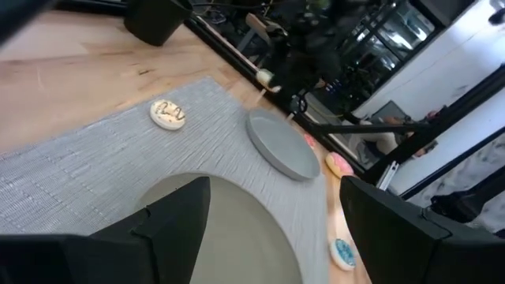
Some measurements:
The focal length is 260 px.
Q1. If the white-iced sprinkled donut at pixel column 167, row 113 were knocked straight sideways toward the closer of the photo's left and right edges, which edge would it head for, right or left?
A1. Left

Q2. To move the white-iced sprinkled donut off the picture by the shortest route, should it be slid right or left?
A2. Left

